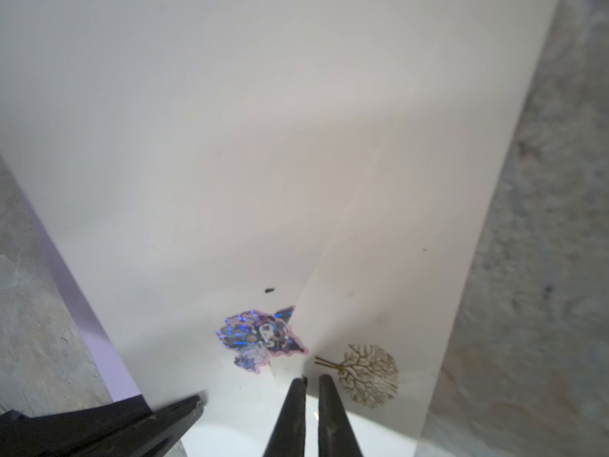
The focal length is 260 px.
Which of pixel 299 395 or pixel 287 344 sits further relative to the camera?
pixel 287 344

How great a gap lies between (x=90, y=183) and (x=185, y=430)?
0.374 ft

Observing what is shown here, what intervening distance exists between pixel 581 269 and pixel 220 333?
0.119m

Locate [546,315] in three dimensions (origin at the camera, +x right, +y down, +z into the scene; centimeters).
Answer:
(6.2, 2.1, 6.3)

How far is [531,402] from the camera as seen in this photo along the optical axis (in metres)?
0.067

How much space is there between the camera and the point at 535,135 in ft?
0.192

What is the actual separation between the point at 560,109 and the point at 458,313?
0.050m

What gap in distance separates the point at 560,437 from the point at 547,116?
0.257 ft

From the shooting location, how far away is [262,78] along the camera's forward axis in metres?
0.071

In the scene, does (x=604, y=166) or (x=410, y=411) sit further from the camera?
(x=410, y=411)

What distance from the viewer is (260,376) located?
0.351ft

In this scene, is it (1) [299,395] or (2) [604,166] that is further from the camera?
(1) [299,395]

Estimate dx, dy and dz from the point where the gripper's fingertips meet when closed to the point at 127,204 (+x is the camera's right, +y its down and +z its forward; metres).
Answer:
(-0.070, -0.065, 0.012)

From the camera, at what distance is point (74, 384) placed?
0.210 m

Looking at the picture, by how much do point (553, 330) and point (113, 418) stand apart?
0.144m

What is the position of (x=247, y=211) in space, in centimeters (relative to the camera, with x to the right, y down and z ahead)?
(-1.9, -0.5, 8.5)

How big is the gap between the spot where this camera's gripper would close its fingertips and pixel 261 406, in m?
0.033

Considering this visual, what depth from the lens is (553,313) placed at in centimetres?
6.2

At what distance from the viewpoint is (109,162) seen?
0.333ft

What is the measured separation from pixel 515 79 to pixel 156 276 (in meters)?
0.131

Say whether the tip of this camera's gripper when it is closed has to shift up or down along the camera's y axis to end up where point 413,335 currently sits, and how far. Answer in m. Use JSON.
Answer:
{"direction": "up", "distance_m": 0.025}

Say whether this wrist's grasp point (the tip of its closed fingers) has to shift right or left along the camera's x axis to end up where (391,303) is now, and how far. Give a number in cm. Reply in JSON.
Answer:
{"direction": "right", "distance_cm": 2.7}

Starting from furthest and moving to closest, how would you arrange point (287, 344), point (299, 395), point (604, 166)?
1. point (287, 344)
2. point (299, 395)
3. point (604, 166)

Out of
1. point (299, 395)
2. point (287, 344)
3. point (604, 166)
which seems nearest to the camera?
point (604, 166)

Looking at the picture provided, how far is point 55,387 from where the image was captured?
9.15 inches

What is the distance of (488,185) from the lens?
6.4 centimetres

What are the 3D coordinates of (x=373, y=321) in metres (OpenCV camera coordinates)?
(0.023, 0.029, 0.082)
